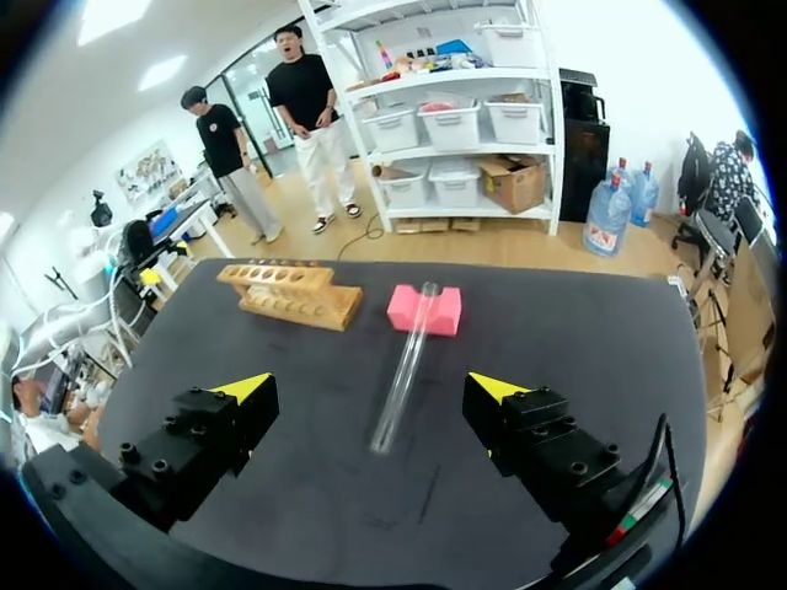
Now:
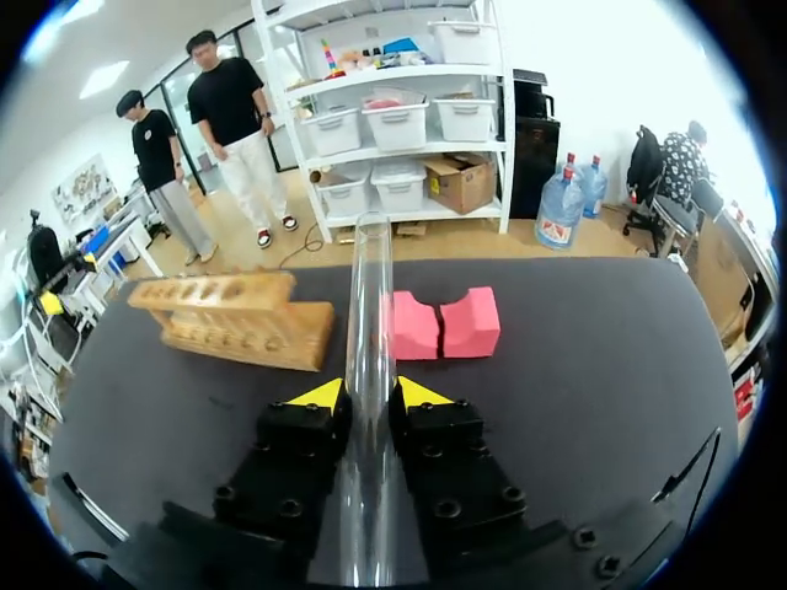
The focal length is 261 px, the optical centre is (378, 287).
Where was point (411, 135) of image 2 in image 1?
[464, 137]
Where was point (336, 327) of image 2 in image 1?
[362, 304]
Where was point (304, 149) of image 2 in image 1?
[366, 144]
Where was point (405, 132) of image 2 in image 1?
[458, 133]
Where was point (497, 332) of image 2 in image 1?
[456, 319]
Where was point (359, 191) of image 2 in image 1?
[418, 185]
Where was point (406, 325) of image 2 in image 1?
[401, 307]
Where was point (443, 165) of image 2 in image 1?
[495, 165]
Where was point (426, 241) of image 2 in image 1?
[479, 237]
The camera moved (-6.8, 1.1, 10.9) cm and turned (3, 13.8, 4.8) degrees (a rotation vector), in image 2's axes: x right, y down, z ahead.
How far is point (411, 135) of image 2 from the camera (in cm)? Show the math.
Same point in image 1: (464, 137)
Lens distortion: too large to triangulate
Estimated depth ≈ 106.3 cm
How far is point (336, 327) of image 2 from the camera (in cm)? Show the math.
Same point in image 1: (362, 304)
Lens distortion: small
With the camera's turn undone = (362, 304) rotated by (-3, -13.8, -4.8) degrees = (299, 323)
Parallax in x = 299 - 336 = -37 px
Pixels from centre = 299 - 378 = -79 px
Depth = (focal length * move right - pixels from centre * move ahead) / parallax = (261 * (-6.8) - (-79) * 10.9) / (-37) = (-1774.8 - (-861.1)) / (-37) = -913.7 / (-37) = 24.7 cm
